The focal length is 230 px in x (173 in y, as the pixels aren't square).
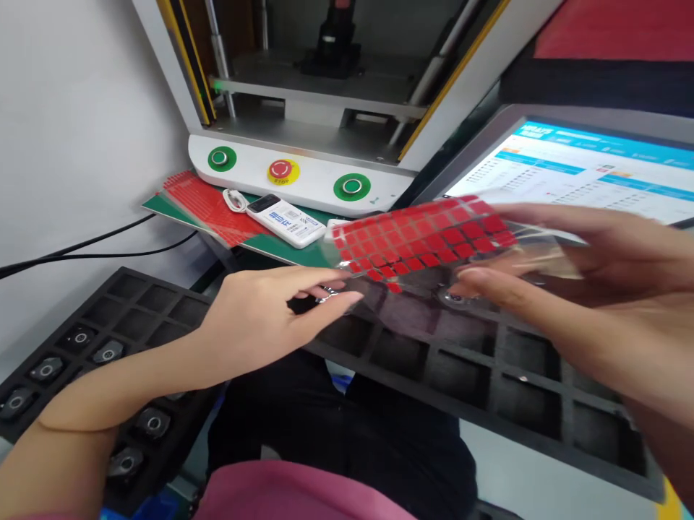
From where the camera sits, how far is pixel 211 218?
376 millimetres

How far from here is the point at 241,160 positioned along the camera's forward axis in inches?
15.10

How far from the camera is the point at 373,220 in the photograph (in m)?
0.162

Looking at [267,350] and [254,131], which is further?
[254,131]

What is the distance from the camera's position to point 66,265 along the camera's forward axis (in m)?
0.363

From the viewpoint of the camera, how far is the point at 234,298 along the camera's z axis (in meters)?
0.127

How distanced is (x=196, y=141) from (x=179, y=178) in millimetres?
106

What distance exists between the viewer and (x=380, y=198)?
0.414 meters

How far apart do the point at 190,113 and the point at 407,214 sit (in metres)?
0.447

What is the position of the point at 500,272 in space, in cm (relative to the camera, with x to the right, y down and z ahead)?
(7.0, 0.8, 14.1)

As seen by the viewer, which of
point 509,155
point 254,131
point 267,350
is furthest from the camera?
point 254,131

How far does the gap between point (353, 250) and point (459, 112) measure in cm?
28.3

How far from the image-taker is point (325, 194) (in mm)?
405

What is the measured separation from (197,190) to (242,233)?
17.1cm

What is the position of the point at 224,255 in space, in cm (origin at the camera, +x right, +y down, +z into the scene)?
(-39.2, -2.2, 67.9)

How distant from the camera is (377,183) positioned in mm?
406

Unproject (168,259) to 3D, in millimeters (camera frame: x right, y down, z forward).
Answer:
(-528, -2, 579)

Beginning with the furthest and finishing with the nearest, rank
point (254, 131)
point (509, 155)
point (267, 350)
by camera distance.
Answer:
point (254, 131) → point (509, 155) → point (267, 350)

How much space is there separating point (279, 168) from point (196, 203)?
0.607ft

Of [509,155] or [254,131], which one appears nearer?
[509,155]

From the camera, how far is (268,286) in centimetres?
12.2

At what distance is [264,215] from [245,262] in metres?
0.423
